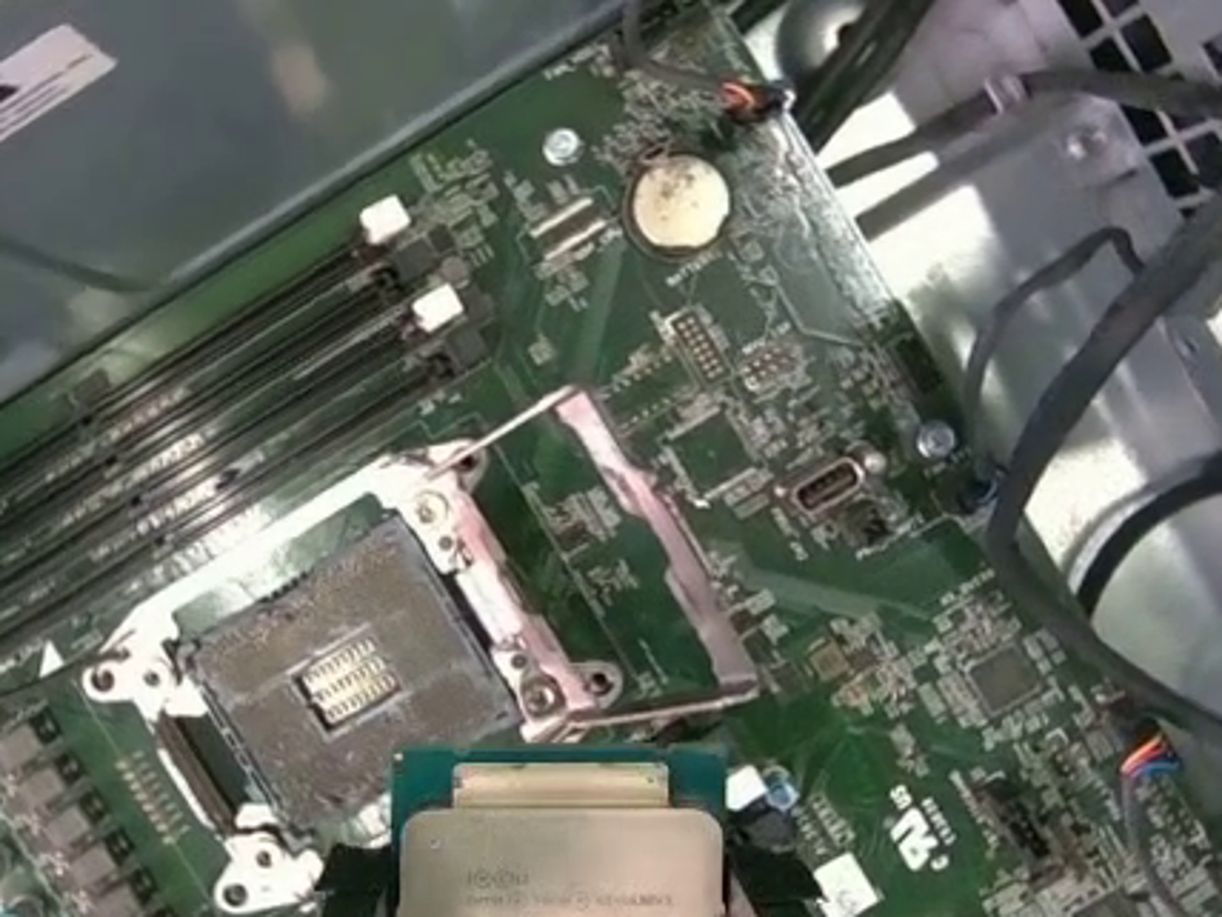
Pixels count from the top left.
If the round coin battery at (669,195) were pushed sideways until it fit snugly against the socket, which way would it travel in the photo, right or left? left
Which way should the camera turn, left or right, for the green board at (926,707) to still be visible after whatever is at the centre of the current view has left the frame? right
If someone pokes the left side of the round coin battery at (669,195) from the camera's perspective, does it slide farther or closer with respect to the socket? farther
